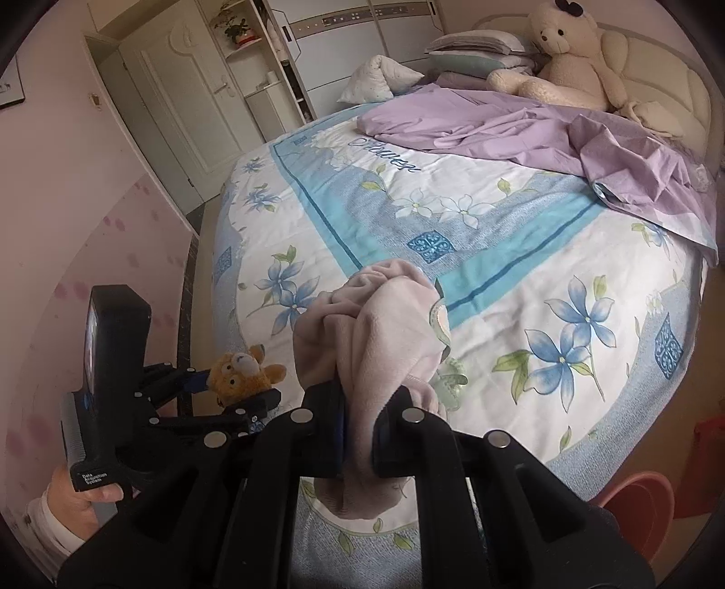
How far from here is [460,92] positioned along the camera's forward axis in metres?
0.885

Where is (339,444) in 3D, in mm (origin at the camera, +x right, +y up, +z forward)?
(-5, -45, 74)

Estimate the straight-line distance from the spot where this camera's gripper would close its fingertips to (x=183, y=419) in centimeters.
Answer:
12.2

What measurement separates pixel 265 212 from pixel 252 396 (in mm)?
661

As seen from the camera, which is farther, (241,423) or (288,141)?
(288,141)

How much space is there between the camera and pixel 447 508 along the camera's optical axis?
0.145ft

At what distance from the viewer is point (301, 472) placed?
0.068m

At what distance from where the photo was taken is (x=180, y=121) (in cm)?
172.8

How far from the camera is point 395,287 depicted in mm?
133

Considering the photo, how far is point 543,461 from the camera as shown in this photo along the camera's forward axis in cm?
22.6

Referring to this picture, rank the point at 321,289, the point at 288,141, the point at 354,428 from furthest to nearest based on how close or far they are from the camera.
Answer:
the point at 288,141 > the point at 321,289 > the point at 354,428

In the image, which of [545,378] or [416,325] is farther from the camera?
[545,378]

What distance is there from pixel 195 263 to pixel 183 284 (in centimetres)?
30.5

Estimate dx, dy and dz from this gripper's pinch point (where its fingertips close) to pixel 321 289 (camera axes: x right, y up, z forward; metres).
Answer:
(-0.063, 0.042, 0.357)

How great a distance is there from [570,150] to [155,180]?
7.173ft

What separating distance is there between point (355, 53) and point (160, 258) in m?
2.061

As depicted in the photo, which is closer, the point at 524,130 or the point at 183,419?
the point at 183,419

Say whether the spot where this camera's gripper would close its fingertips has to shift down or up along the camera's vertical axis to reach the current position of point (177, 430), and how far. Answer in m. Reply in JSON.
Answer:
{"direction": "down", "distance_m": 0.048}

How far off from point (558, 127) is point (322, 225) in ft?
2.614

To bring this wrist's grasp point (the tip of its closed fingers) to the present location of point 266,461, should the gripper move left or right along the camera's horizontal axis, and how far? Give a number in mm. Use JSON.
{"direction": "left", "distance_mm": 24}

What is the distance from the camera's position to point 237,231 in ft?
2.382

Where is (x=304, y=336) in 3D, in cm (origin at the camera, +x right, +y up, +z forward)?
(-2.6, -2.2, 13.5)

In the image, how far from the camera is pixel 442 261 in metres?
0.459

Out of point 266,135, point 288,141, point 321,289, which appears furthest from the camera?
point 266,135

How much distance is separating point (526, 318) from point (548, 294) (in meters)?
0.062

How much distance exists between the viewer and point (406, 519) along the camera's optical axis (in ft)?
0.756

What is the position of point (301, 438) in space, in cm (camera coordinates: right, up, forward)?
(-1.6, -4.4, 7.4)
